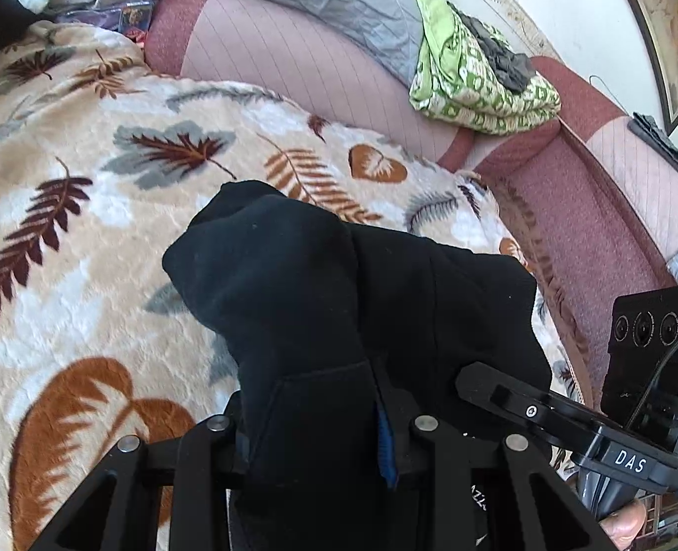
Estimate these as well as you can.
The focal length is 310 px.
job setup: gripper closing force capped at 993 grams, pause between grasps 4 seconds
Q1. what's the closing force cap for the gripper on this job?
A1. 993 grams

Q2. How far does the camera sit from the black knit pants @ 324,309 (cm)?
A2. Approximately 8.8cm

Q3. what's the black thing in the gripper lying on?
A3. it's on a cream fleece blanket with a brown and grey leaf pattern.

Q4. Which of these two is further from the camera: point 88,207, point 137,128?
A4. Point 137,128

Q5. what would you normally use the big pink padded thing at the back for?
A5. it's a sofa, so it's normally for sitting or lounging on.

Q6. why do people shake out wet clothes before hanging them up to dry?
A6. it gets rid of some creases and helps them dry smoother.

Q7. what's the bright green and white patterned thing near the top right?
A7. it's a folded or bundled piece of patterned cloth.

